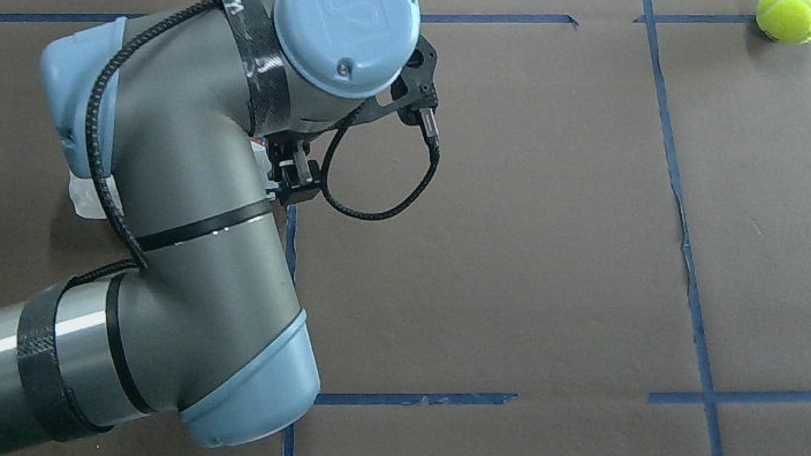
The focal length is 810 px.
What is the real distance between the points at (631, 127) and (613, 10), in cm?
13.8
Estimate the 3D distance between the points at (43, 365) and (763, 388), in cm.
68.2
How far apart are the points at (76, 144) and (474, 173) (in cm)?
52.5
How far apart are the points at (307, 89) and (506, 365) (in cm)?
46.7
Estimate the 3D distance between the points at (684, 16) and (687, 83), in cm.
8.2
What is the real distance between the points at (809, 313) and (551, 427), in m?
0.28
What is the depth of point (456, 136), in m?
0.85
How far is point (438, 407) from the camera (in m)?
0.76
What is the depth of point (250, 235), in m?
0.40
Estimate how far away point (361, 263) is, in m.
0.80
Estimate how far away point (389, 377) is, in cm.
76.4
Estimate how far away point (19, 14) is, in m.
0.90
